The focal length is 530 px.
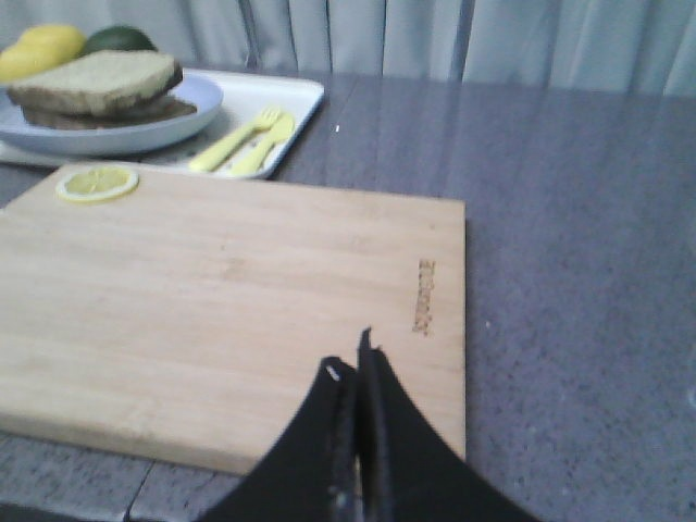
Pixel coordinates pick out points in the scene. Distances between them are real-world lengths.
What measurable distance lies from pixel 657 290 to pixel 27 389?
36.9 centimetres

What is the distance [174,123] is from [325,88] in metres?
0.27

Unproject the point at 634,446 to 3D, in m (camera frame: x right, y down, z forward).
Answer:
(0.135, 0.092, 0.251)

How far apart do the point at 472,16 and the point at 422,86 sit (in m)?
0.10

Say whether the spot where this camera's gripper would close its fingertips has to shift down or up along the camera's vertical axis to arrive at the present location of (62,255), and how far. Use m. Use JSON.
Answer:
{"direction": "up", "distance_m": 0.028}

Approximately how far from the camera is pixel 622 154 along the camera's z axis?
541 millimetres

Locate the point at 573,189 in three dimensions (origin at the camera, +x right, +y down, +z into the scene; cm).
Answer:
(20.2, -5.2, 47.4)

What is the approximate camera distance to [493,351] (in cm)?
30.1

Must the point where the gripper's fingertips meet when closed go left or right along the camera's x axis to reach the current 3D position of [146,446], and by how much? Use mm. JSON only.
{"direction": "left", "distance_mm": 89}

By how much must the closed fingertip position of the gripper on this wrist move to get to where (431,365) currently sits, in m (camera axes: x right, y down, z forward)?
(0.040, 0.027, 0.151)

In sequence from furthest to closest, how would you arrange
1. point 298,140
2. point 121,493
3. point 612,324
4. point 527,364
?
point 298,140 > point 612,324 > point 527,364 > point 121,493

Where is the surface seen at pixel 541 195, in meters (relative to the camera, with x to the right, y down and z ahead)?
(0.170, -0.046, 0.465)

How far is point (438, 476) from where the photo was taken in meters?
0.07

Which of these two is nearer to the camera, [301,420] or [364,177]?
[301,420]

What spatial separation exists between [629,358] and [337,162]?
30.7 centimetres

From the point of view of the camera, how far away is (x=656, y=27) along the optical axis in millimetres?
656

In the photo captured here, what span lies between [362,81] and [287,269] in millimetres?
465

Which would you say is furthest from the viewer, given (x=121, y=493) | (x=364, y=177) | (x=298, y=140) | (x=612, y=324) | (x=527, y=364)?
(x=298, y=140)

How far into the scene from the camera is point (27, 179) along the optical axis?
0.47 m

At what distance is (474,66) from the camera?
72.0 centimetres

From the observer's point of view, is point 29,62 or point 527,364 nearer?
point 527,364

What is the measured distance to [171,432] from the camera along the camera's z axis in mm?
235

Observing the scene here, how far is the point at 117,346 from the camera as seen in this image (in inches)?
10.86

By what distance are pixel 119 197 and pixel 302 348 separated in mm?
218

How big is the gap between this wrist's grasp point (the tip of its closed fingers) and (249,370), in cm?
15.8

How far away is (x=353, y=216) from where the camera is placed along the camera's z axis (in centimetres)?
39.1

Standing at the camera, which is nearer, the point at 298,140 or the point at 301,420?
the point at 301,420
